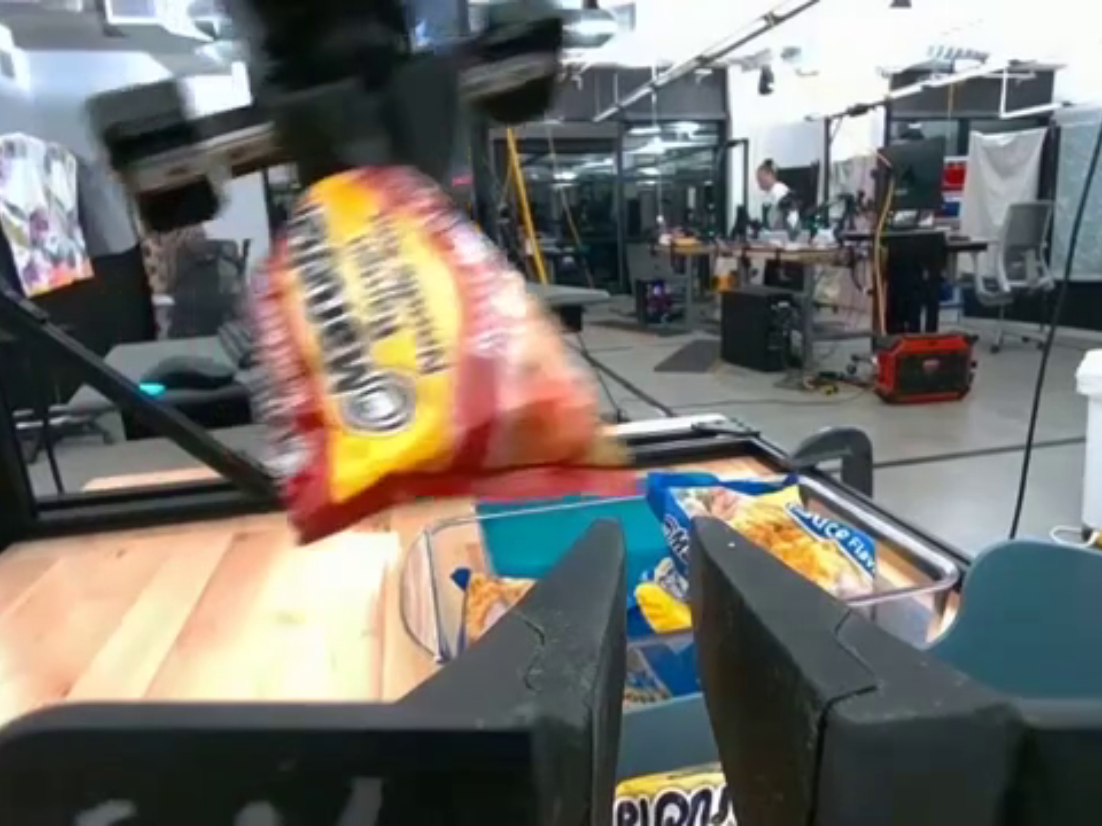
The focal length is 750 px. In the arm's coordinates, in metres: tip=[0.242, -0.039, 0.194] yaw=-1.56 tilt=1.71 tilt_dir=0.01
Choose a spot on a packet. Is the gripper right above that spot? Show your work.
Packet: pixel (811, 540)
Going straight down, the gripper lands: below the picture
Offset right in the picture ≈ 0.092 m
Offset up in the picture ≈ 0.242 m
Picture right, in the arm's axes = (cos(yaw), sin(yaw)) = (cos(-1.56), sin(-1.56)) = (0.011, -1.000)
Picture up, in the arm's axes = (-sin(yaw), cos(yaw)) = (1.000, 0.011)
Move = offset right · picture right + offset up · picture up = 0.092 · (0.011, -1.000) + 0.242 · (1.000, 0.011) = (0.243, -0.089) m
Goal = tip + move = (0.242, -0.039) + (0.243, -0.089) = (0.485, -0.128) m
Length of the move = √(0.243² + (-0.089)²) = 0.259 m
Lined up (within 0.02 m)? 0.259 ≥ 0.02, so no
